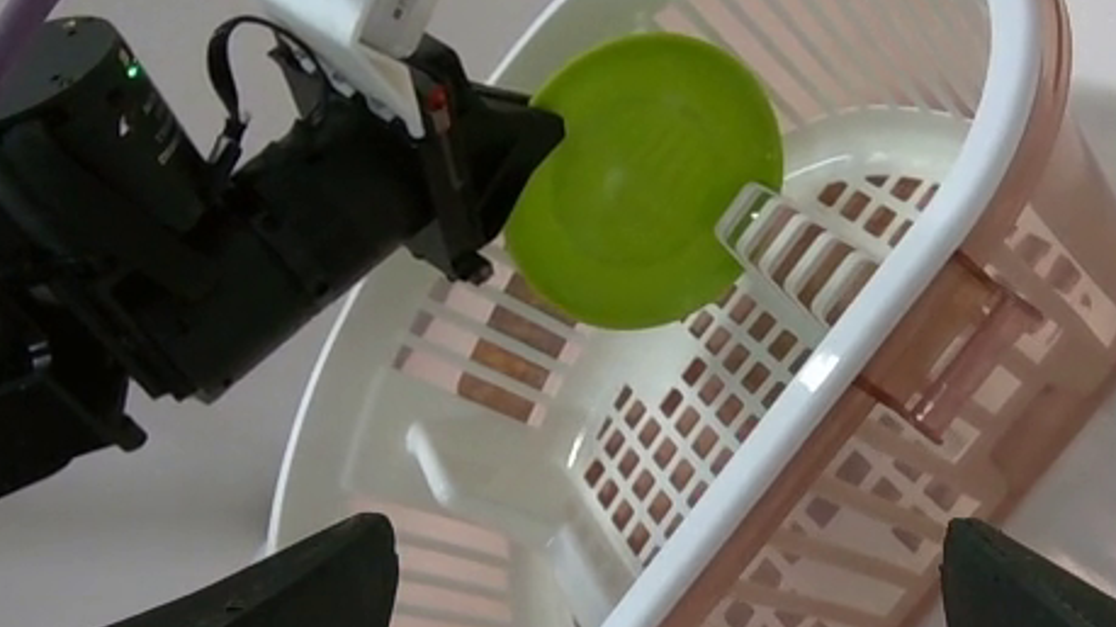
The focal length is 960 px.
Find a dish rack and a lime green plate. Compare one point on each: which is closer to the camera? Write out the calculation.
Dish rack: pixel (618, 528), depth: about 53.3 cm
Lime green plate: pixel (672, 127), depth: about 46.7 cm
Compare the depths: 46.7 < 53.3
Answer: lime green plate
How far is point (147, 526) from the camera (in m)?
0.816
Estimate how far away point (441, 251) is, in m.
0.368
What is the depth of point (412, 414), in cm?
53.4
